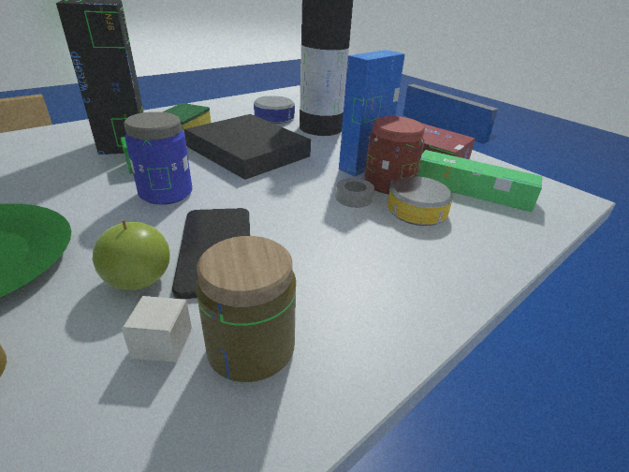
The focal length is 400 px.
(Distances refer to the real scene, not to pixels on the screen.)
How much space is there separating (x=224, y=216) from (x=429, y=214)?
0.263 m

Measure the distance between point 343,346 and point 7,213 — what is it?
1.405ft

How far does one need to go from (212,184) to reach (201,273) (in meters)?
0.338

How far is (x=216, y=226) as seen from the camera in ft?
1.616

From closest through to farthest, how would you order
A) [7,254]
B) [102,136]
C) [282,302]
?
[282,302] < [7,254] < [102,136]

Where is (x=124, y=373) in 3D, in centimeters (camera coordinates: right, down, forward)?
(-15.1, 11.0, 32.8)

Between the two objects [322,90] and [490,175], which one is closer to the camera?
[490,175]

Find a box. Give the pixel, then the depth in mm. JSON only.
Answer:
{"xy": [367, 102], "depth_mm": 581}

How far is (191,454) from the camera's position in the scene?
0.276 metres

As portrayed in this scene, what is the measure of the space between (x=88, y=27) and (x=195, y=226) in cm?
33.0

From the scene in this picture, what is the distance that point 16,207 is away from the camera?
0.497 meters

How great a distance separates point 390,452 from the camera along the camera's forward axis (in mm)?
1212

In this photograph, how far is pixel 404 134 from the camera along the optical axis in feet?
1.776

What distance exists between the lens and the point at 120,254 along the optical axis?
14.51 inches

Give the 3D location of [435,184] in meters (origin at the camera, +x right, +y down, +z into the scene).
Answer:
(0.172, -0.073, 0.555)

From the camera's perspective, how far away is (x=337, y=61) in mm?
711

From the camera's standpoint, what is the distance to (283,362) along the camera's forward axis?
32.5 centimetres

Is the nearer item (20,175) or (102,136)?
(20,175)
